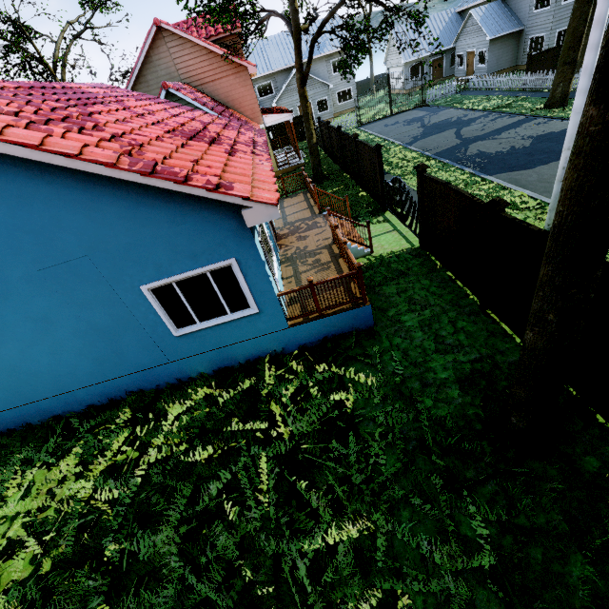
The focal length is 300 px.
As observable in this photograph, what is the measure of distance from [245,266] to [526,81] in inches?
1173

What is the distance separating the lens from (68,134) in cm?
490

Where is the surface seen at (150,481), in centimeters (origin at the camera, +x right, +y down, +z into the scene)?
(-307, 353, 609)

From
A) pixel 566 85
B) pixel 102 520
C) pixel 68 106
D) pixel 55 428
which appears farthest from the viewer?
pixel 566 85

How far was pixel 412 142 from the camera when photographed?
20828 mm

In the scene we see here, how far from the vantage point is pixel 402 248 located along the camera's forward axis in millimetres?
10133

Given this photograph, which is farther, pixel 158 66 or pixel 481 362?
pixel 158 66

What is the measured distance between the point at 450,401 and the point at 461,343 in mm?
1525

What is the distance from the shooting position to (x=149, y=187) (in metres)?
5.10

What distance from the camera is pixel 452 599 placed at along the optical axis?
12.0ft

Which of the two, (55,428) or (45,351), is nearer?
(45,351)

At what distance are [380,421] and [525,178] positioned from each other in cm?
1242

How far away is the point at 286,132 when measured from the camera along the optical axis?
29.8 metres

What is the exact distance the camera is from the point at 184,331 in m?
6.87

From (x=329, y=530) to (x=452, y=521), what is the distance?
1.71m

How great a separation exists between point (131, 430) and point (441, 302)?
316 inches

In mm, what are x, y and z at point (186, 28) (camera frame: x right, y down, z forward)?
(-6881, -16185, 17828)

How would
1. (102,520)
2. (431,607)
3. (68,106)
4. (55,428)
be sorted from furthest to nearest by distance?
(55,428) > (68,106) > (102,520) > (431,607)

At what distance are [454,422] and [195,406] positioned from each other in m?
5.39

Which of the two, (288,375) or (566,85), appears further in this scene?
(566,85)

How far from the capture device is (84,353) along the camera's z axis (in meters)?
6.89

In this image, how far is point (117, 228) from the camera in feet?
17.8

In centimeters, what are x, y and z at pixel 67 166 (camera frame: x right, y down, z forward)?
(-352, -205, 452)
